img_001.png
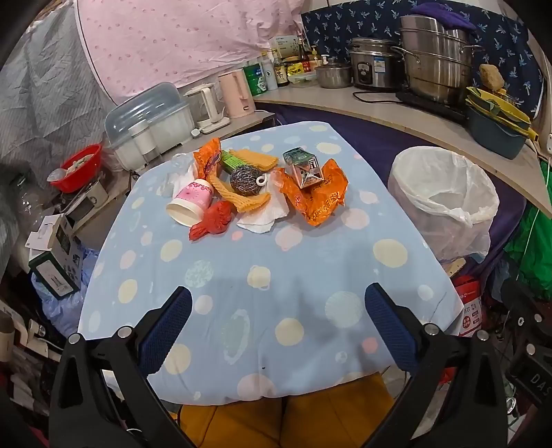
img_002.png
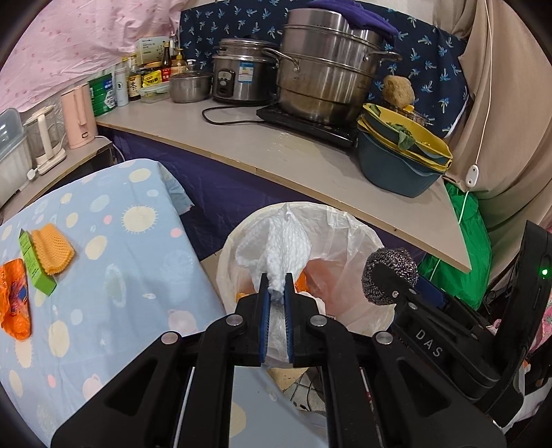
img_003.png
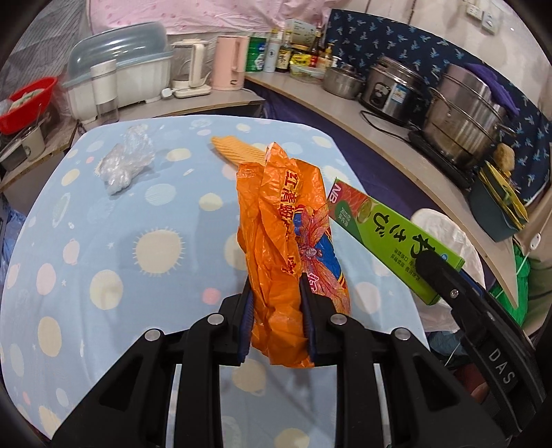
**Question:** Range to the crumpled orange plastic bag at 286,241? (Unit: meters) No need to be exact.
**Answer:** 0.12

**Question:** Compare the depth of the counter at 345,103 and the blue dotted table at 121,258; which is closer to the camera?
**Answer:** blue dotted table

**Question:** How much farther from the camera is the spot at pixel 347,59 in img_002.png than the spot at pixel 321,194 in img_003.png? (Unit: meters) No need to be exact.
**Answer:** 0.20

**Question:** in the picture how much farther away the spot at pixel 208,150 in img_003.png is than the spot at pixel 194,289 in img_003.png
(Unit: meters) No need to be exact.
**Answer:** 0.16

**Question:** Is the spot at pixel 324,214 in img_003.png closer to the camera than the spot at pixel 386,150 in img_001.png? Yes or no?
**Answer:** yes

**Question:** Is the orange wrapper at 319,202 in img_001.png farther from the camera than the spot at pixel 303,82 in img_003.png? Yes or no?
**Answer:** no

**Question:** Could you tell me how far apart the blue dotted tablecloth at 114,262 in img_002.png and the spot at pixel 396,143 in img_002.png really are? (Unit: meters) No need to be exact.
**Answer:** 0.50

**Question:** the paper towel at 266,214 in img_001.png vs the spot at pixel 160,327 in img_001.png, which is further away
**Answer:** paper towel at 266,214 in img_001.png

